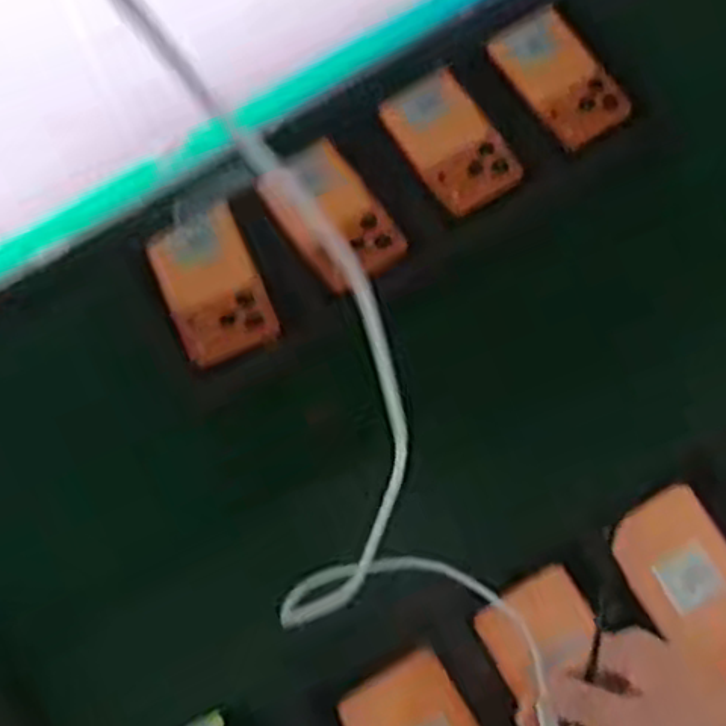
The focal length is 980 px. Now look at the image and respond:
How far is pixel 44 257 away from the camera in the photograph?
343 millimetres

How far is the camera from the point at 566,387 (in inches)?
29.46

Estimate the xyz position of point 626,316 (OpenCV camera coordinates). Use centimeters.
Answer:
(21.0, -3.7, 76.7)

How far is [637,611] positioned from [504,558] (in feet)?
0.332

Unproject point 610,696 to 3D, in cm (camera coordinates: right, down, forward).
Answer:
(14.3, 19.2, 55.4)

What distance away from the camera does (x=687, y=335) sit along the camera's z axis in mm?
747

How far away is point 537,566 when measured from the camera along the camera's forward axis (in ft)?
2.300

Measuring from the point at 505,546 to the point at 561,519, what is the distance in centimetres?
4.6

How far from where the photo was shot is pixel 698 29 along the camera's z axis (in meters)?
0.849

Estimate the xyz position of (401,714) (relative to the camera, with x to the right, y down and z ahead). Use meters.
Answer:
(0.027, 0.239, 0.664)

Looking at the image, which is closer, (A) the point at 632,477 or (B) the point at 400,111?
(A) the point at 632,477

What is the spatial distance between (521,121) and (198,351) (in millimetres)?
338

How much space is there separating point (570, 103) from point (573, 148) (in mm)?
43

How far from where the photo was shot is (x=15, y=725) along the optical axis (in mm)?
716

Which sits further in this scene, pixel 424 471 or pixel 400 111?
pixel 400 111

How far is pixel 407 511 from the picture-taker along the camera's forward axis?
715mm

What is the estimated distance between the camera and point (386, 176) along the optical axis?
0.836m

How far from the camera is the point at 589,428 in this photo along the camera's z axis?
2.405 feet

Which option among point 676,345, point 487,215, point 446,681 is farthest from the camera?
point 487,215

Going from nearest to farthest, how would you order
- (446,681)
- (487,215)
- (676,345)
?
1. (446,681)
2. (676,345)
3. (487,215)

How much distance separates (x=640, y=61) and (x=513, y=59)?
11.4cm

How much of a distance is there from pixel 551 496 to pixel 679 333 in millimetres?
166

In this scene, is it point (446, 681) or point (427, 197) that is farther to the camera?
point (427, 197)
